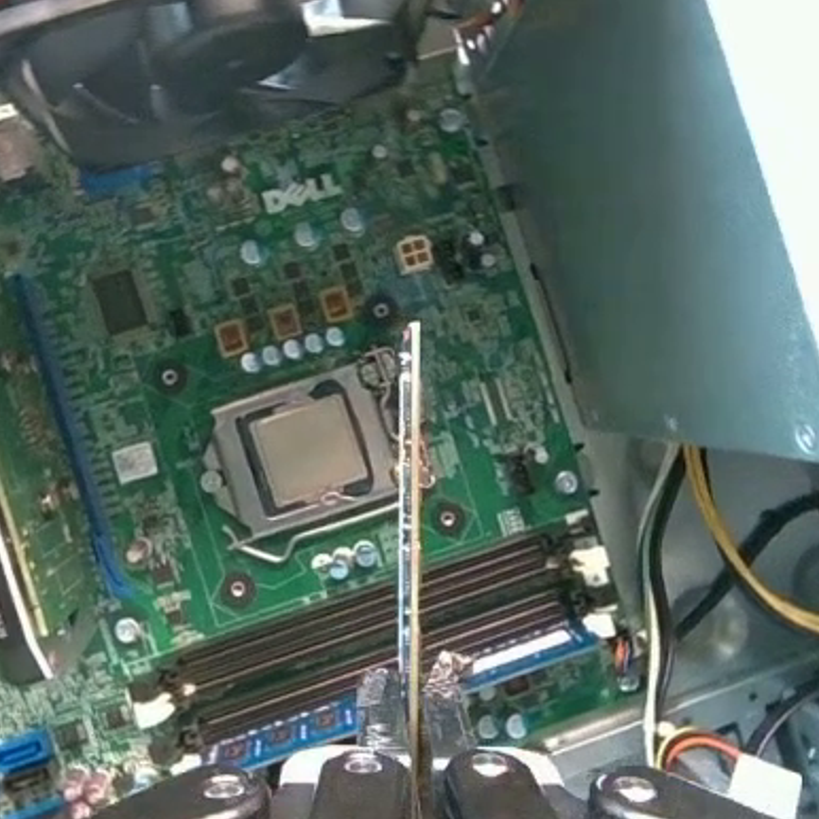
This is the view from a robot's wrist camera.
With y growing downward, would a filter keeping objects whose y is greater than the y of the black fan at (264, 3) keep the CPU socket at (302, 450)? Yes.
Switching sharp focus from the CPU socket at (302, 450) to the black fan at (264, 3), should the focus distance move farther or nearer? Nearer.
